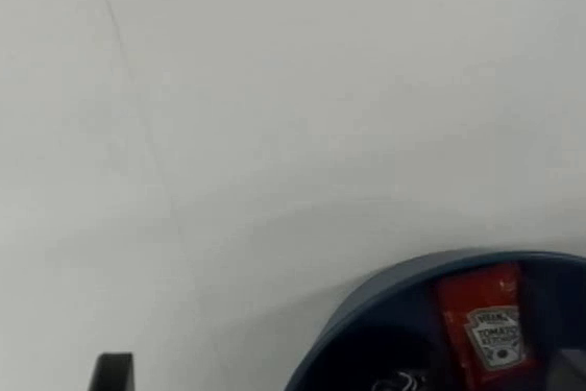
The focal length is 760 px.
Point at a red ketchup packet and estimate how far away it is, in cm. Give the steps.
Location: (474, 293)
Edges: (450, 340), (522, 323)
Apparent size = √((522 − 450)² + (340 − 323)²) = 74 px
True size ≈ 3.2 cm
Distance = focal length × true size / apparent size = 760 × 3.2 / 74 = 32.9 cm
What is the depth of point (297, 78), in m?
0.31
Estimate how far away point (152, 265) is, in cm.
34.4
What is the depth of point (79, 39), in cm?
29.8
